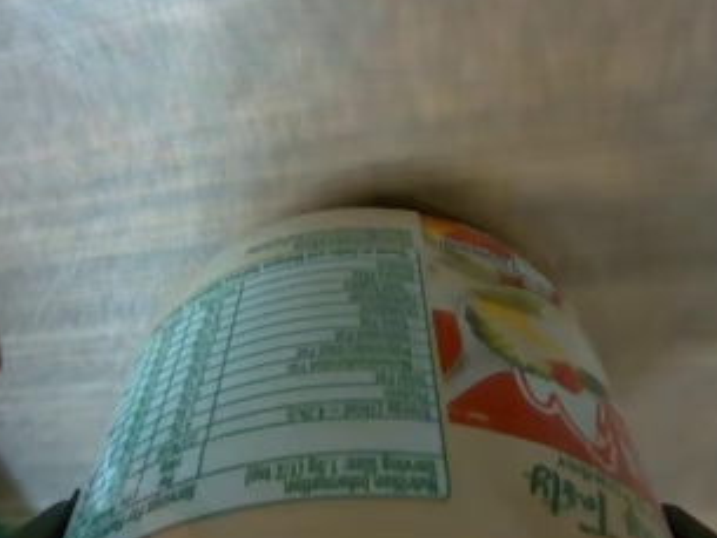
Depth reading at the surface at column 196, row 120? Use a full sentence.
The estimated depth of the surface at column 196, row 120 from the camera is 106 mm.
For the log: distance between the surface at column 405, row 386 and the surface at column 701, row 283? Use a full sentence.
distance from the surface at column 405, row 386 to the surface at column 701, row 283 is roughly 51 mm
Give me the depth of the surface at column 76, row 393. Use a full sentence.
From the viewpoint of this photo, the surface at column 76, row 393 is 145 mm away.
